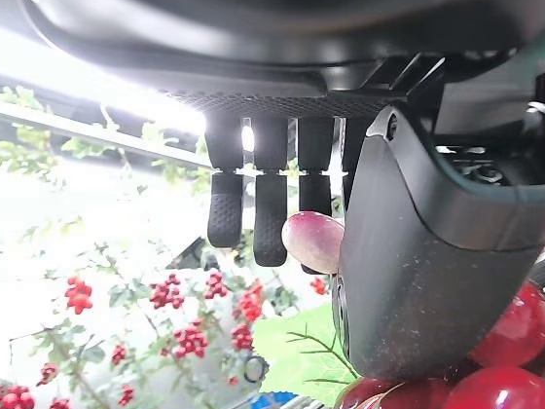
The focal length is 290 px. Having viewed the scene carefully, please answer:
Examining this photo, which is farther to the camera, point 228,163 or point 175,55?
point 228,163

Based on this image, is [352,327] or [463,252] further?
[352,327]

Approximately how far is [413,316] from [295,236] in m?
0.06

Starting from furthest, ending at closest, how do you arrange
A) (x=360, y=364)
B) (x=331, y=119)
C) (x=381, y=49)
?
1. (x=331, y=119)
2. (x=360, y=364)
3. (x=381, y=49)

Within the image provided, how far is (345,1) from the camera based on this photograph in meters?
0.05

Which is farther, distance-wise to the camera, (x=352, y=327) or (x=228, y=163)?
(x=228, y=163)

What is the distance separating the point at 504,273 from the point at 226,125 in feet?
0.39

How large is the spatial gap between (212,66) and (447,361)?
0.283 feet

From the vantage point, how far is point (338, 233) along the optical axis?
0.354ft

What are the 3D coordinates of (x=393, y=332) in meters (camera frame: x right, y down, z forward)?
(0.028, 0.030, 0.066)

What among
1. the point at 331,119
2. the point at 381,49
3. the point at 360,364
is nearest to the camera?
the point at 381,49

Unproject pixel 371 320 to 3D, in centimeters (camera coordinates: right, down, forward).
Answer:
(2.4, 2.9, 7.1)

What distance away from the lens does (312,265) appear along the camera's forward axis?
0.366ft

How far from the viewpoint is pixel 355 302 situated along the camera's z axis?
0.08 m

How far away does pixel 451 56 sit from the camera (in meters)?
0.05

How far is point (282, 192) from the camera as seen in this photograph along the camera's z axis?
156mm

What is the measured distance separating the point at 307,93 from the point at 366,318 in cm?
5.6

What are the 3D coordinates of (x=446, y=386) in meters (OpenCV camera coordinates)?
(0.045, 0.047, 0.073)

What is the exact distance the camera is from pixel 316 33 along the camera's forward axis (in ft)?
0.16

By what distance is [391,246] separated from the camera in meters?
0.06

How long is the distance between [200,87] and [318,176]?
4.08 inches

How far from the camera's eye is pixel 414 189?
2.09 inches
